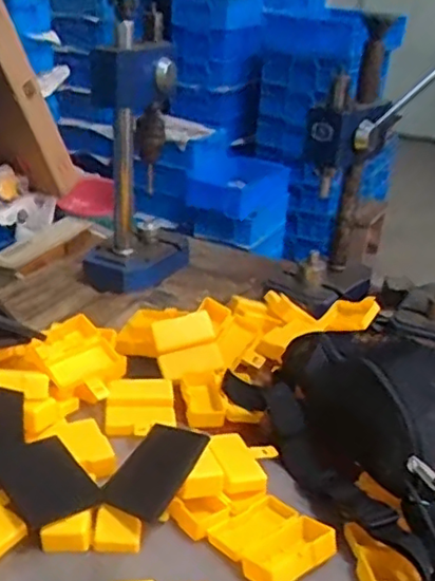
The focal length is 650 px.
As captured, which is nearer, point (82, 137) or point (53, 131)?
point (53, 131)

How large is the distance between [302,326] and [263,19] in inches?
79.08

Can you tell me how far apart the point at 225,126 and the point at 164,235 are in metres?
1.306

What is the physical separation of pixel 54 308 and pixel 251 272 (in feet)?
1.125

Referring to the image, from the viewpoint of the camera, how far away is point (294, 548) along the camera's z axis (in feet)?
1.896

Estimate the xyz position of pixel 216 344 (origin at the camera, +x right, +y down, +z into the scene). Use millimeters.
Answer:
(-1, 71, 844)

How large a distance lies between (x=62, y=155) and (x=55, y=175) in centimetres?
5.9

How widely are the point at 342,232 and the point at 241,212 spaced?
1029 millimetres

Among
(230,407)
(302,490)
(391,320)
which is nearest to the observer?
(302,490)

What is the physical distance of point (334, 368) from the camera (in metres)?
0.710

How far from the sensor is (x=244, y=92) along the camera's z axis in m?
2.278

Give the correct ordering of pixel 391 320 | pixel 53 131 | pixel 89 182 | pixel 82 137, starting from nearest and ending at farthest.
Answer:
pixel 391 320 → pixel 53 131 → pixel 89 182 → pixel 82 137

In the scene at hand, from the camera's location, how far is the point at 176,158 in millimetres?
2187

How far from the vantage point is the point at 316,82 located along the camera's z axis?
2225 mm

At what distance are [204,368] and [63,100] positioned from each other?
1.753 meters

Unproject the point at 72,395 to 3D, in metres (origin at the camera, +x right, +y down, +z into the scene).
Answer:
(-0.167, 0.121, 0.741)

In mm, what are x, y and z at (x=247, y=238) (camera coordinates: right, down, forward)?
(98, -168, 2192)

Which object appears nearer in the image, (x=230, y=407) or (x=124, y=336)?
(x=230, y=407)

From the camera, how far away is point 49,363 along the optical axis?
73.3 centimetres

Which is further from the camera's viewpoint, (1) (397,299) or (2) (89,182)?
(2) (89,182)

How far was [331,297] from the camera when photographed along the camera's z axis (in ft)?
3.365

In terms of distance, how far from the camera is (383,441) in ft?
2.062

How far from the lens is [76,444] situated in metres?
0.674
